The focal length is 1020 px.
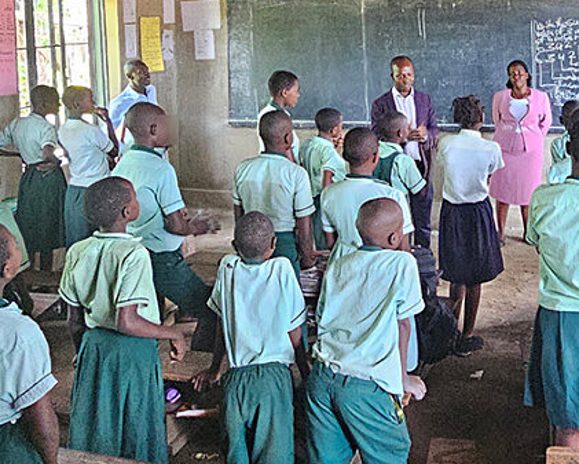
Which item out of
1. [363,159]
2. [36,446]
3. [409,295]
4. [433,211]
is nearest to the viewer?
[36,446]

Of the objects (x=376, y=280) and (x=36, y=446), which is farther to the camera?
(x=376, y=280)

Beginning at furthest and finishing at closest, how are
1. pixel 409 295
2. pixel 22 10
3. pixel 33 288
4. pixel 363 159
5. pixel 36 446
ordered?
pixel 22 10 > pixel 33 288 > pixel 363 159 > pixel 409 295 > pixel 36 446

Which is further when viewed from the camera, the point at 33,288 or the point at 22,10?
the point at 22,10

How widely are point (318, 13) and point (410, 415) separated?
4920 mm

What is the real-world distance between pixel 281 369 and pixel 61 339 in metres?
2.08

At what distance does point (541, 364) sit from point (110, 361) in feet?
4.50

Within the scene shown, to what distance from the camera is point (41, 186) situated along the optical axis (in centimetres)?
609

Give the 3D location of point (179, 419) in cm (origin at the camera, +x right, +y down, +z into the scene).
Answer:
(-41, 70, 390)

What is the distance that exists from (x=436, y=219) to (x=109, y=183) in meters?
5.78

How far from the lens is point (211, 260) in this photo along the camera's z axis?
5551 mm

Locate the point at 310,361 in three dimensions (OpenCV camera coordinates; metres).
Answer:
(0.07, 0.42, 3.29)

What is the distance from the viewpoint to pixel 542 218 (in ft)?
10.4

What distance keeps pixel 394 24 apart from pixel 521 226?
195 centimetres

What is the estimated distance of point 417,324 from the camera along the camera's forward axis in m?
4.61

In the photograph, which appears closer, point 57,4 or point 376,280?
point 376,280

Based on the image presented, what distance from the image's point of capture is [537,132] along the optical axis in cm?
665

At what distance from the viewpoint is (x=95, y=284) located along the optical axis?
3.11 m

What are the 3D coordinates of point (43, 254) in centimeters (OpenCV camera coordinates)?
(-140, 13, 608)

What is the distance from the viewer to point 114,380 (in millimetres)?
3226

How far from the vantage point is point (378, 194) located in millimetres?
3997

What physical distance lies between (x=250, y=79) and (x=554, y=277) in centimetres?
599

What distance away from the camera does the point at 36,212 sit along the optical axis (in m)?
6.02
